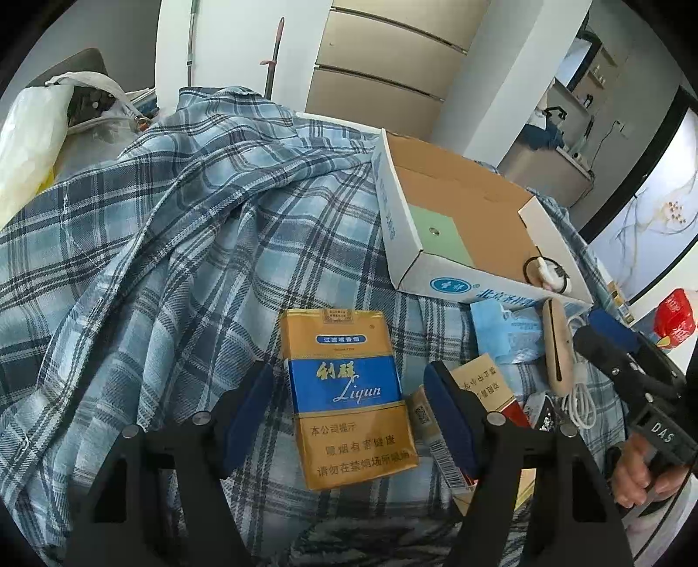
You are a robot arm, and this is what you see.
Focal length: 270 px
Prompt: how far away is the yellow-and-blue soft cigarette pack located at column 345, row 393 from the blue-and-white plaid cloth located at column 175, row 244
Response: About 126 millimetres.

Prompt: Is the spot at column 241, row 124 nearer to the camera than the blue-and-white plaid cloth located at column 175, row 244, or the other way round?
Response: The blue-and-white plaid cloth located at column 175, row 244.

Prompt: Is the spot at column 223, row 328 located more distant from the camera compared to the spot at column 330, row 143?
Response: Nope.

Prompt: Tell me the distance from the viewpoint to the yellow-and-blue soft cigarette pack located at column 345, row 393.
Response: About 115 millimetres.

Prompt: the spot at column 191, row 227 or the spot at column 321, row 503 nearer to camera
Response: The spot at column 321, row 503.

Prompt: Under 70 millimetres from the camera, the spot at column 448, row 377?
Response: Nope.

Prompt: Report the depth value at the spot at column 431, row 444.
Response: About 121 millimetres.

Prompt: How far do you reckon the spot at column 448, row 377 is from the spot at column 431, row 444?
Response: About 52 millimetres.

